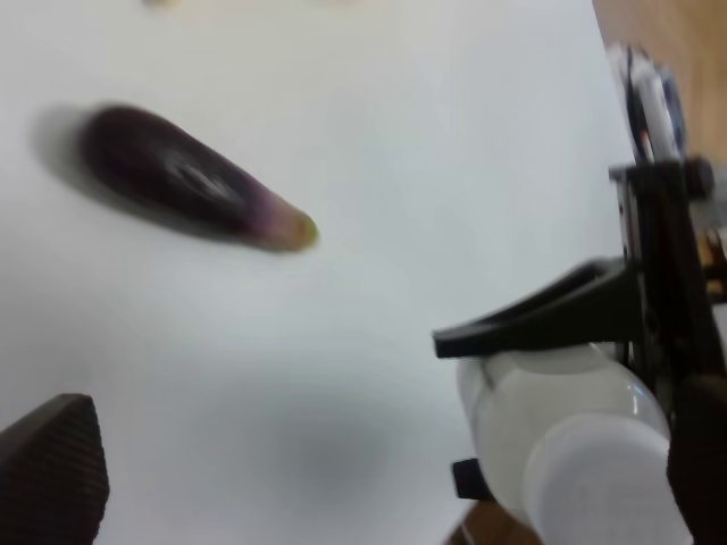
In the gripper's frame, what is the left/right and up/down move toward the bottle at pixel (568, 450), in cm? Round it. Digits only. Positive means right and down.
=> (5, 4)
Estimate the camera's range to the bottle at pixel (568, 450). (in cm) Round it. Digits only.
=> 18
